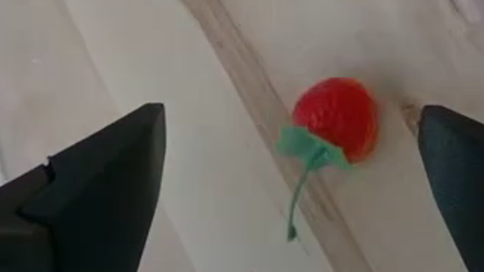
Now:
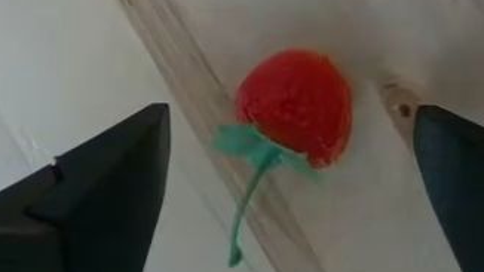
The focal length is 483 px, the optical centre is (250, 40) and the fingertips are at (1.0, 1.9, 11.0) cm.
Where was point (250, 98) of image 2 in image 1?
[303, 112]
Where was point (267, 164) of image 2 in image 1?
[315, 160]
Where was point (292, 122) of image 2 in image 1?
[333, 129]
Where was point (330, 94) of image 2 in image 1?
[361, 108]
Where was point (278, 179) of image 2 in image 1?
[324, 175]
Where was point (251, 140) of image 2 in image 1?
[304, 143]
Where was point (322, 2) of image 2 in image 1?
[358, 44]
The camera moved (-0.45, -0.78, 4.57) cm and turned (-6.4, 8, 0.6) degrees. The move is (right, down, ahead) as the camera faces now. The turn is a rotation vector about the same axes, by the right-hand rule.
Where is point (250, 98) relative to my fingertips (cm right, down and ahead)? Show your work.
Match in image 1: (303, 112)
Lens distortion: small
Without the rotation = (303, 112) rotated by (6.4, -8, -0.6) degrees = (236, 57)
Disparity in y = 57 - 98 = -41 px
Pixels from centre = 57 - 40 = 17 px
Depth = (focal length × move down - pixels from centre × move ahead) / disparity = (483 × (-0.78) - 17 × 4.57) / (-41) = (-376.74 - 77.69) / (-41) = -454.43 / (-41) = 11.1 cm
Right of the camera = (x - centre x) × depth / focal length = (250 - 250) × 11.1 / 483 = 0.0 cm
Down from the camera = (y - centre y) × depth / focal length = (98 - 40) × 11.1 / 483 = 1.3 cm
From the fingertips = (right, down, depth) - fingertips = (0.0, 1.3, 11.1) - (1.0, 1.9, 11.0) = (-1.0, -0.6, 0.1) cm
Would closing now pinch that exact spot? yes
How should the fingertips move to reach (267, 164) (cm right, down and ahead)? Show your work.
Match in image 1: (315, 160)
Lens distortion: small
Without the rotation = (315, 160) rotated by (6.4, -8, -0.6) degrees = (247, 103)
Disparity in y = 103 - 164 = -61 px
Pixels from centre = 103 - 40 = 63 px
Depth = (focal length × move down - pixels from centre × move ahead) / disparity = (483 × (-0.78) - 63 × 4.57) / (-61) = (-376.74 - 287.91) / (-61) = -664.65 / (-61) = 10.9 cm
Right of the camera = (x - centre x) × depth / focal length = (267 - 250) × 10.9 / 483 = 0.4 cm
Down from the camera = (y - centre y) × depth / focal length = (164 - 40) × 10.9 / 483 = 2.8 cm
From the fingertips = (right, down, depth) - fingertips = (0.4, 2.8, 10.9) - (1.0, 1.9, 11.0) = (-0.6, 0.9, -0.1) cm
Would closing now pinch that exact spot? yes
